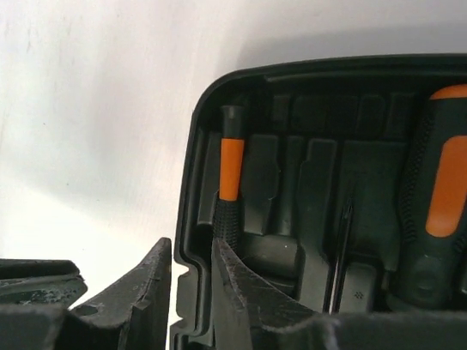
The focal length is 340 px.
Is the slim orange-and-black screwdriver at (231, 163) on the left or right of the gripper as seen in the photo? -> Right.
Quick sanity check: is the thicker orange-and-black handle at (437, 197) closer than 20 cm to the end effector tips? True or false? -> True.
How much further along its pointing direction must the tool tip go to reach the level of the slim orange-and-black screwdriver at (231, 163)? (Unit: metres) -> Around 0.046 m.
